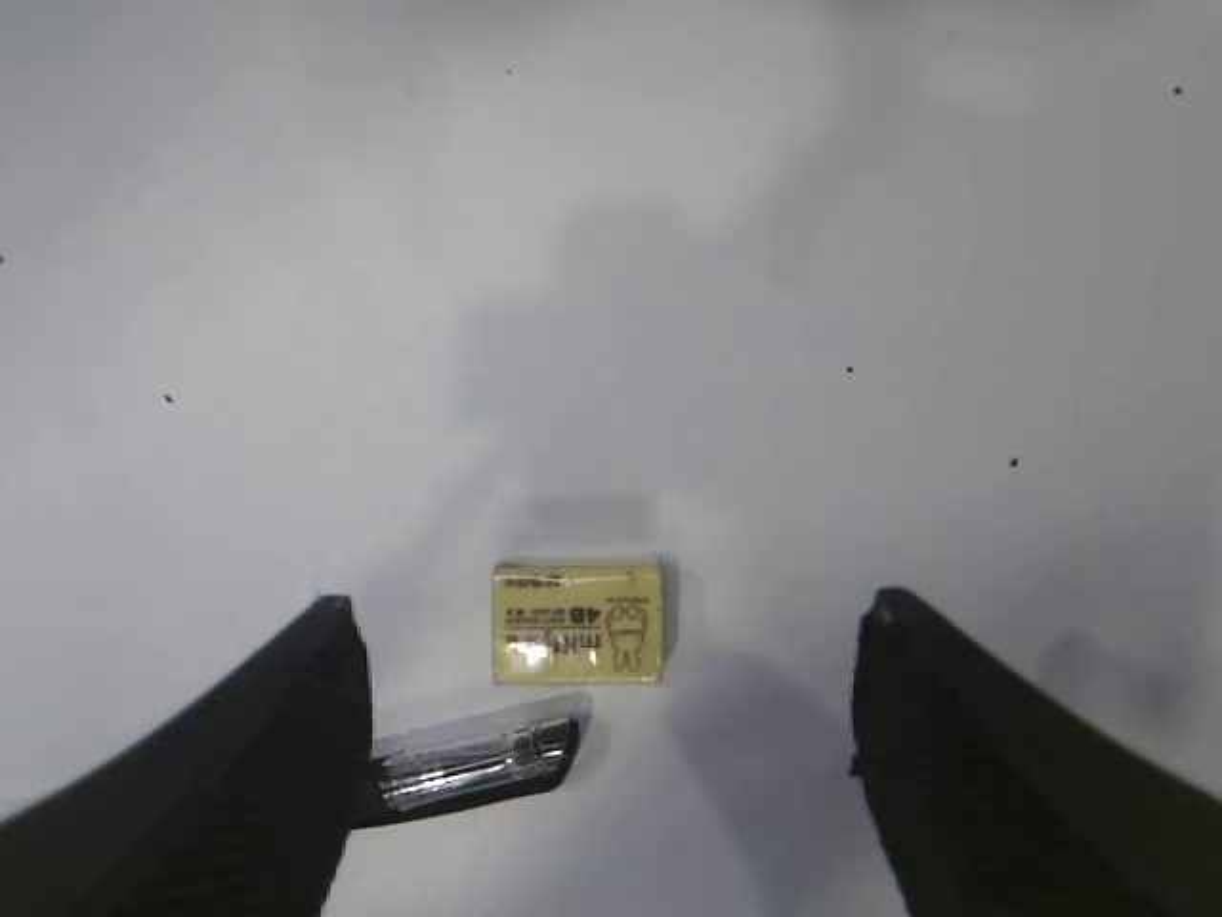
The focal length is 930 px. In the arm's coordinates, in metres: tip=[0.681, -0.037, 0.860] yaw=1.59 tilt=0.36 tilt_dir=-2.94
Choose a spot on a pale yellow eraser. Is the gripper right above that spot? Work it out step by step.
Pale yellow eraser: at (569, 621)
Going straight down, the gripper lands at: (622, 526)
Error right in the image ≈ -0.010 m
Error up in the image ≈ -0.015 m
Image right, in the arm's axes = (cos(yaw), sin(yaw)) = (cos(1.59), sin(1.59)) = (-0.019, 1.000)
Image up, in the arm's axes = (-sin(yaw), cos(yaw)) = (-1.000, -0.019)
Move = error right · image right + error up · image up = -0.010 · (-0.019, 1.000) + (-0.015) · (-1.000, -0.019) = (0.015, -0.010) m
Goal = tip + move = (0.681, -0.037) + (0.015, -0.010) = (0.696, -0.047) m
Distance to move = √(0.015² + (-0.010)²) = 0.018 m
Lined up (within 0.02 m)? 0.018 < 0.02, so yes
